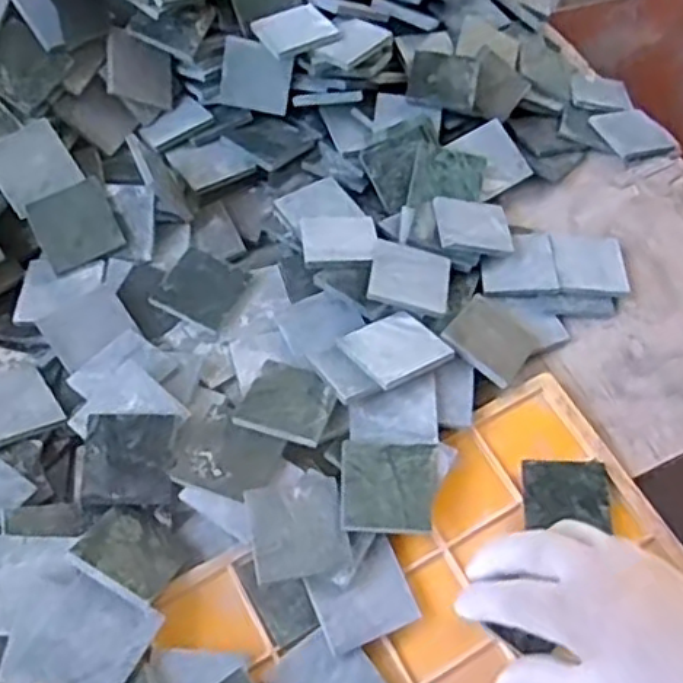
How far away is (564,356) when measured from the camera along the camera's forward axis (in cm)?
52.1

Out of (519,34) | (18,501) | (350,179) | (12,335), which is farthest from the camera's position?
(519,34)

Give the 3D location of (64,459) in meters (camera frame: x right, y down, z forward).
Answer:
(-0.166, 0.071, 0.505)

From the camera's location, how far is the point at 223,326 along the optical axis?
1.714 feet

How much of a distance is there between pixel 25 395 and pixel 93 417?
6.2cm

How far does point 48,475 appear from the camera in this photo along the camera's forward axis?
0.497 m

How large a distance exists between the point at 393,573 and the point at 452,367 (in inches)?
4.93

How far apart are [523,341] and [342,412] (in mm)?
123

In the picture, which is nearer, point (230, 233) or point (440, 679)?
point (440, 679)

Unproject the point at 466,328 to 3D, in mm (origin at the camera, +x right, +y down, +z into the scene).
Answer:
(76, -8, 498)

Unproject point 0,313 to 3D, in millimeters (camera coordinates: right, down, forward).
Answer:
(-223, -18, 553)

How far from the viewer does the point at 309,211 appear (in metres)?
0.567

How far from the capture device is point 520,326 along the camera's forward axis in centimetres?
51.6

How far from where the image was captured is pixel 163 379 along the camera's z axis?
1.623ft

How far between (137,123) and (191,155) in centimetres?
4.9

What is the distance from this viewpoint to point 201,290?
528 mm

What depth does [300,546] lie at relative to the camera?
42.8cm

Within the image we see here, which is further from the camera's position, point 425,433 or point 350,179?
point 350,179

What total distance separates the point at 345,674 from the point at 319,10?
442 millimetres

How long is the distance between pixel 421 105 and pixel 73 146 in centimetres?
24.8

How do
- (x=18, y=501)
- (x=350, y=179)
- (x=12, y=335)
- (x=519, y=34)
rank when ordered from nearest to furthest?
(x=18, y=501) → (x=12, y=335) → (x=350, y=179) → (x=519, y=34)

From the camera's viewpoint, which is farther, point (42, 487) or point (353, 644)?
point (42, 487)

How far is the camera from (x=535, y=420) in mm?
485
